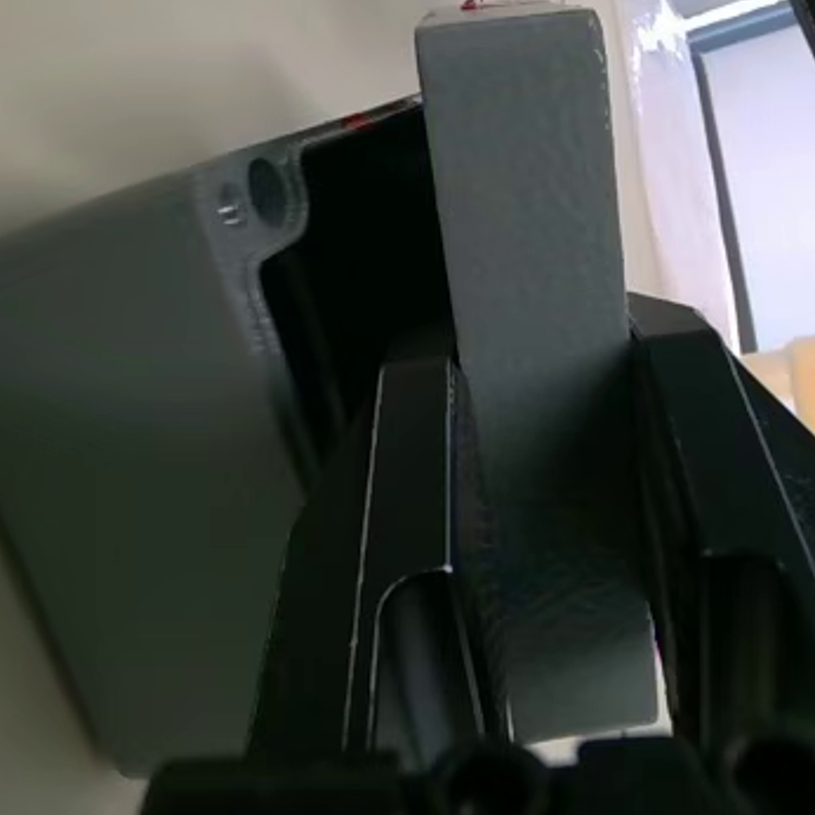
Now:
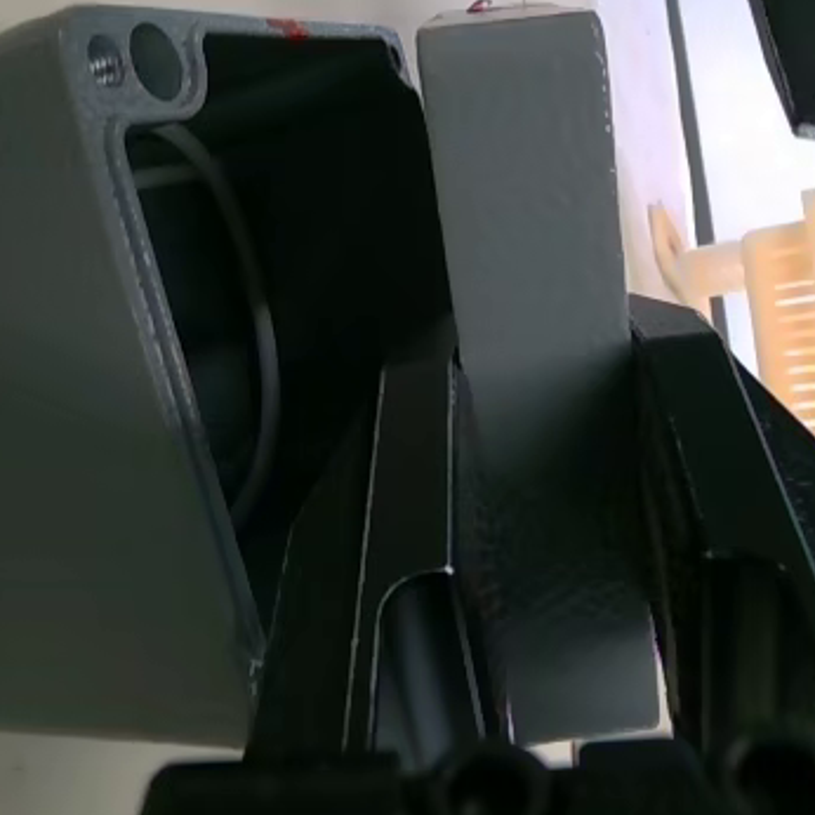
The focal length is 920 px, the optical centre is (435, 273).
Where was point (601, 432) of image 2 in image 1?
on the gripper
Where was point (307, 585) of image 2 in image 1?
on the gripper
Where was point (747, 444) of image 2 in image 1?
on the gripper
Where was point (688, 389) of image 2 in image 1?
on the gripper
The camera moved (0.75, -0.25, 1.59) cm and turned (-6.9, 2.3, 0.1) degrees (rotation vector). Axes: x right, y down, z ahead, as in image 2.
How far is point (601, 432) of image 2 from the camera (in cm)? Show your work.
Match in image 1: it moves with the camera, so can't triangulate
Depth ≈ 8.3 cm
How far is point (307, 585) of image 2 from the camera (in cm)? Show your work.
Match in image 1: it moves with the camera, so can't triangulate
Depth ≈ 6.5 cm
